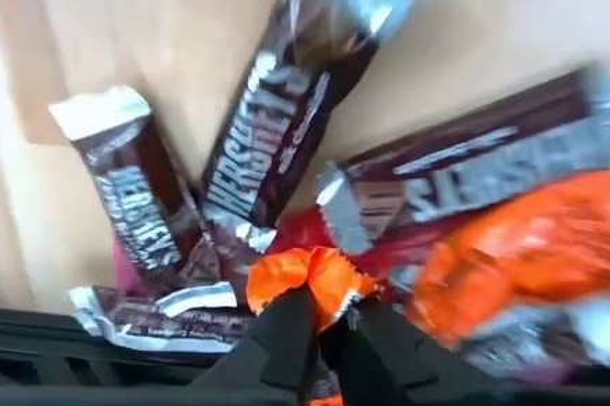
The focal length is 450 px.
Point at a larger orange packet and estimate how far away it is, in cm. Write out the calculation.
Location: (545, 241)
Endpoints: (524, 196), (560, 302)
Apparent span = √((560 − 524)² + (302 − 196)²) = 112 px
True span ≈ 3.1 cm
Distance = focal length × true span ÷ apparent span = 450 × 3.1 ÷ 112 = 12.5 cm
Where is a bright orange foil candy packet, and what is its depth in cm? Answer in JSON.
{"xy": [308, 279], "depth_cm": 10.1}
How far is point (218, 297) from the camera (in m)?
0.157
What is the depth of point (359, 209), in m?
0.141
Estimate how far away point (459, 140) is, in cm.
12.7
